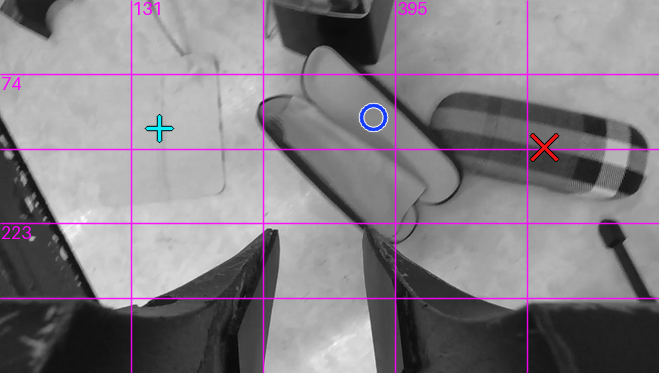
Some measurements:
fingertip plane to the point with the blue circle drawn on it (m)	0.144
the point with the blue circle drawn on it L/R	right
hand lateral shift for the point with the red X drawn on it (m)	right by 0.162
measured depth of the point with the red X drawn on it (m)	0.244
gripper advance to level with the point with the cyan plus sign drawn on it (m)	0.180
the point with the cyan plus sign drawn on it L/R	left
